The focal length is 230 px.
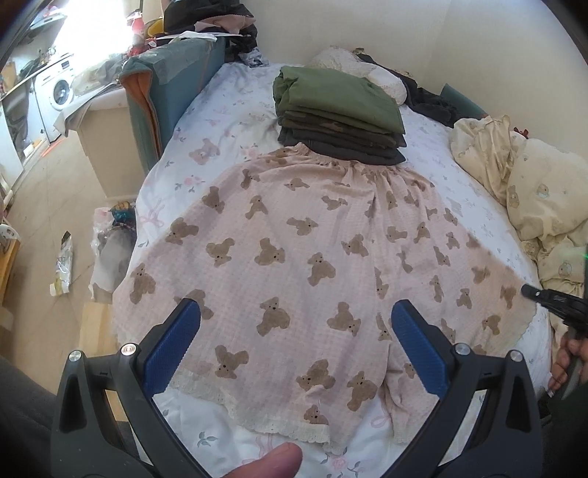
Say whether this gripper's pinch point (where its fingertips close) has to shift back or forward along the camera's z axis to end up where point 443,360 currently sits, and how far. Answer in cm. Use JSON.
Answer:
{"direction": "back", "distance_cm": 7.3}

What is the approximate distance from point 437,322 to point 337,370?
0.622ft

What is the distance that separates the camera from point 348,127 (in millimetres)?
426

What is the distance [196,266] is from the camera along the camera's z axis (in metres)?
0.27

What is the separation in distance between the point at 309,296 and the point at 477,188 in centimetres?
72.3

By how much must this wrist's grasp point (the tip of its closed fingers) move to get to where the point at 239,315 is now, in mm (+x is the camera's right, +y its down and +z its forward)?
(-63, 55, 111)

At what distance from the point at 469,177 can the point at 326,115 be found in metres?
0.59

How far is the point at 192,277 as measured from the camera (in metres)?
0.26

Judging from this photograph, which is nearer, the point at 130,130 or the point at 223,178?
the point at 223,178

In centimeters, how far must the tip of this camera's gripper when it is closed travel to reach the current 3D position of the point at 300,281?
15.9

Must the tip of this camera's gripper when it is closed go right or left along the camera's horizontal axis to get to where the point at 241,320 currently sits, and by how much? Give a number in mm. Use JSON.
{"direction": "left", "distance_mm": 59}

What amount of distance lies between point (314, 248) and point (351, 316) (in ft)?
0.36

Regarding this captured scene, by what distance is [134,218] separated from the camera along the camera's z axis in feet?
2.05

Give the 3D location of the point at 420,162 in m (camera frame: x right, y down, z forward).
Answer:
(0.370, -0.216, 0.566)

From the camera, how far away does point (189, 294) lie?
241 millimetres

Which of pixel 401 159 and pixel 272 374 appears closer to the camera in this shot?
pixel 272 374

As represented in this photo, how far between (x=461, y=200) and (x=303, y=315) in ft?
1.84

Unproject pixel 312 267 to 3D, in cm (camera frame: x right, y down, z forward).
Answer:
(2.4, 4.3, 30.5)

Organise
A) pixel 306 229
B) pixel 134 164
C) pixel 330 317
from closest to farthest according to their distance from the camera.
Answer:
pixel 330 317
pixel 306 229
pixel 134 164

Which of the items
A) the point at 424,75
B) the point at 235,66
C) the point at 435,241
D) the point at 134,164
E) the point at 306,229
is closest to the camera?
the point at 306,229

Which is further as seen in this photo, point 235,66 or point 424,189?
point 235,66

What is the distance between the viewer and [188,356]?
0.19 metres

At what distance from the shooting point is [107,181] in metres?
0.62

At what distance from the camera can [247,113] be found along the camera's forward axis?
523 mm

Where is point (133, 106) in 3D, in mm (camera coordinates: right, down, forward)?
(-289, -232, 278)

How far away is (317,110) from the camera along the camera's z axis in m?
0.40
